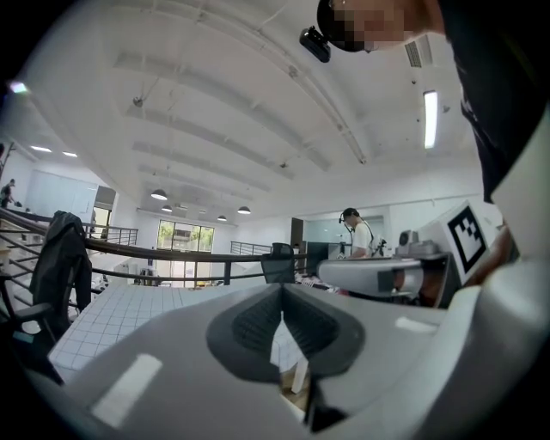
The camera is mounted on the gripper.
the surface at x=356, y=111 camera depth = 5.4 feet
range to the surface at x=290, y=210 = 14.5 feet
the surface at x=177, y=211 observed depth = 15.7 feet
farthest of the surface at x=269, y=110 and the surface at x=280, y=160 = The surface at x=280, y=160
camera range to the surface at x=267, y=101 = 6.0 feet
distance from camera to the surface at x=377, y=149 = 8.0 feet
